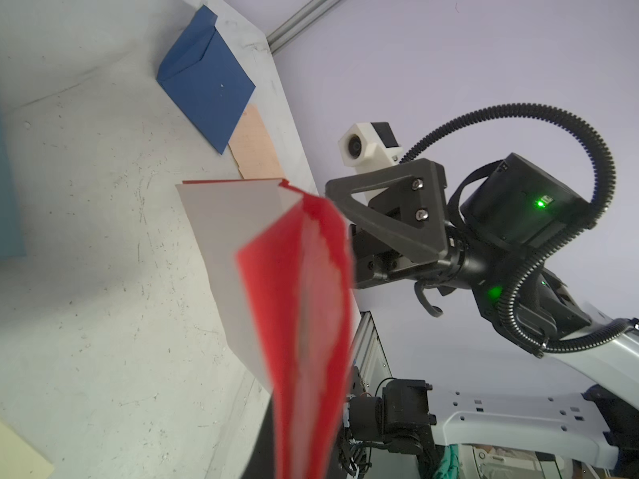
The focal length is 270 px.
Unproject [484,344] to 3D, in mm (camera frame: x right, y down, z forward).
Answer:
(415, 250, 730)

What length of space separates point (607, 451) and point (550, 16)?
0.64 metres

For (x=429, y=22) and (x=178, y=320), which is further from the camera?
(x=429, y=22)

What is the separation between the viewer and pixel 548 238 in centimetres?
24.0

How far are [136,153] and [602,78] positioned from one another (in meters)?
0.76

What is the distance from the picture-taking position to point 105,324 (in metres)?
0.20

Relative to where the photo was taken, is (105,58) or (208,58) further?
(208,58)

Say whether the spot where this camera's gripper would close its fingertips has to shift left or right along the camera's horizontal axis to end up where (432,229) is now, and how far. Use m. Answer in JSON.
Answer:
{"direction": "right", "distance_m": 0.080}

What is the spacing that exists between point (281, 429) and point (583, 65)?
74.9cm

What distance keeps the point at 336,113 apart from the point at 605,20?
1.600 ft

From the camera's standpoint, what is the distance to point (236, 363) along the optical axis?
305 mm

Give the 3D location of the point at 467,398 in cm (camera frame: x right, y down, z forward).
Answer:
(22.0, 22.5, 43.1)

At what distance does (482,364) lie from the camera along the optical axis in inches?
29.30

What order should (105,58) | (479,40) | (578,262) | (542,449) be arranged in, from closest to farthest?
(105,58) < (542,449) < (479,40) < (578,262)

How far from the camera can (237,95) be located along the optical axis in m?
0.45

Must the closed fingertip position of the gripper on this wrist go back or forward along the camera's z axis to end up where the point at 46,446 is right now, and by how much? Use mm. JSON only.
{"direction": "forward", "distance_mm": 57}

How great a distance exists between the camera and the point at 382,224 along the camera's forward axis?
0.17 meters

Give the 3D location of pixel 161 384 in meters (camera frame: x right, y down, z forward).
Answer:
(-0.138, 0.118, 0.224)

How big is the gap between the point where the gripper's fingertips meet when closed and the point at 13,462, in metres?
0.18

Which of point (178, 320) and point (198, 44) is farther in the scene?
point (198, 44)

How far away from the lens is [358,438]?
1.477ft

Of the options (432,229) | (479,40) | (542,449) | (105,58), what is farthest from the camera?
(479,40)

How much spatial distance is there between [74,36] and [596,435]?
0.69 m

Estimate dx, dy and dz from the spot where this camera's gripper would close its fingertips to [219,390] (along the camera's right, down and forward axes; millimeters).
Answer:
(-97, 99, 181)

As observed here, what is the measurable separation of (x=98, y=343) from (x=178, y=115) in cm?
25.6

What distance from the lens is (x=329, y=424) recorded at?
0.07m

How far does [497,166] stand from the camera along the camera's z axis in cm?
25.7
